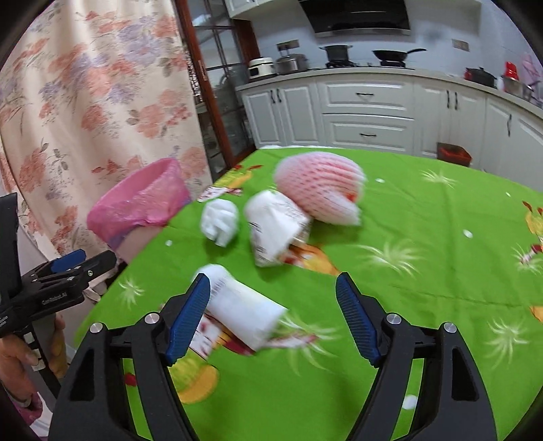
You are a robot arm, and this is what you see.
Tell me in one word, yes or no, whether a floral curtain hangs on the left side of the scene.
Yes

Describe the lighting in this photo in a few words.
Bright and fairly even

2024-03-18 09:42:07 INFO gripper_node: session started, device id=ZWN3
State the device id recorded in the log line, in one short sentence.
The device id is ZWN3.

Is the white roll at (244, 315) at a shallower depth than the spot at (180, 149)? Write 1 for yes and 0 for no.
1

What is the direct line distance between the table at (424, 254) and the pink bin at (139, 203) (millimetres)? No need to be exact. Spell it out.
Four hundred one millimetres

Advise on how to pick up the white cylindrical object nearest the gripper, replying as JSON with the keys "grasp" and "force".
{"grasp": "close the jaws across its curved sides, near the middle", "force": "gentle, to avoid crushing it"}

